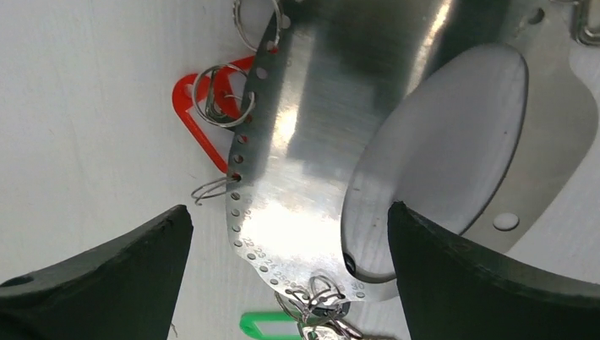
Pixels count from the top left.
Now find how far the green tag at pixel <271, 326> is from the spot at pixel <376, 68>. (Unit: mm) 162
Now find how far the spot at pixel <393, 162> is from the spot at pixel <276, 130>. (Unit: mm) 47
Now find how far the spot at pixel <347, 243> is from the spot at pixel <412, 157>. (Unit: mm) 52
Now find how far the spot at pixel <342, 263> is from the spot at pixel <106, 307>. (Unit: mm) 112
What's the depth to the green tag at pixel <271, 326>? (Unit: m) 0.215
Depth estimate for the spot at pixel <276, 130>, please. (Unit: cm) 14.3
